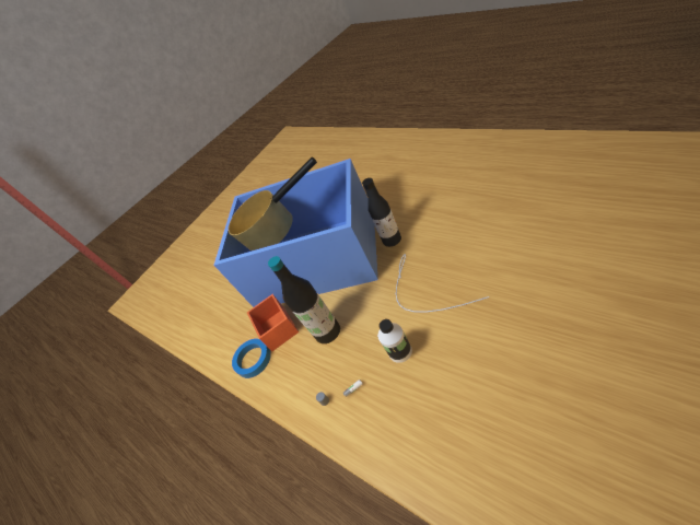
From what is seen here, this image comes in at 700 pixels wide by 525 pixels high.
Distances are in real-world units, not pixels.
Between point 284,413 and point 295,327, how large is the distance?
9.52 inches

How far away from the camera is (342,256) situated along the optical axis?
3.525 feet

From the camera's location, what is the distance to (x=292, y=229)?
1.390 m

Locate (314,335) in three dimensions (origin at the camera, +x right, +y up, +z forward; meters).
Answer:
(-0.092, -0.188, 1.043)

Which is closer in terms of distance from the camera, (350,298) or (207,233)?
(350,298)

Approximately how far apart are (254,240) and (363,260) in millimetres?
317

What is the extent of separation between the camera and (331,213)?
1339mm

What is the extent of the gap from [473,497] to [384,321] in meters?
0.369

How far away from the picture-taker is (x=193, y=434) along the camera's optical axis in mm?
1906

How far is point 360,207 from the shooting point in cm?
116.0

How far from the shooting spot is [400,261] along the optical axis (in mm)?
1156

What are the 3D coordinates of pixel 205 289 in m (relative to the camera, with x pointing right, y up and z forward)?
(-0.507, -0.094, 1.408)

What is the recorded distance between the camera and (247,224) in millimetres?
1260

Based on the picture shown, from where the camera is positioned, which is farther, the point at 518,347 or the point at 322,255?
the point at 322,255

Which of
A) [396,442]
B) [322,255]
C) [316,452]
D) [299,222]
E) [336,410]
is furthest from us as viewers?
[316,452]

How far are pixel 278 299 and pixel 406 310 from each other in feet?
1.308

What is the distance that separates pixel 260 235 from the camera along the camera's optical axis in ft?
3.708

